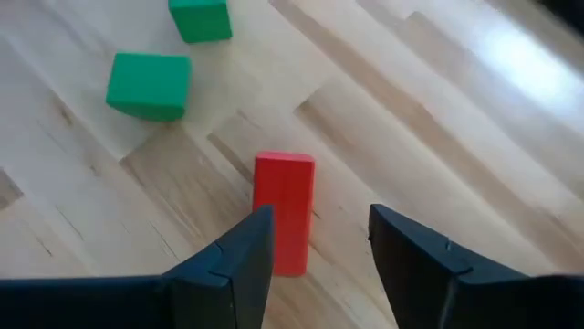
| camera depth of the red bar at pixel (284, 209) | 0.14 m |
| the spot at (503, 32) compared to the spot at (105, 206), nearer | the spot at (105, 206) |
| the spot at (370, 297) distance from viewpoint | 0.15 m |
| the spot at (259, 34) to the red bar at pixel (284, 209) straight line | 0.12 m |
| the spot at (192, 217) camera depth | 0.16 m |
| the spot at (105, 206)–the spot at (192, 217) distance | 0.05 m |
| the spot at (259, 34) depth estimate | 0.19 m |
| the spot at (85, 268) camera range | 0.15 m |
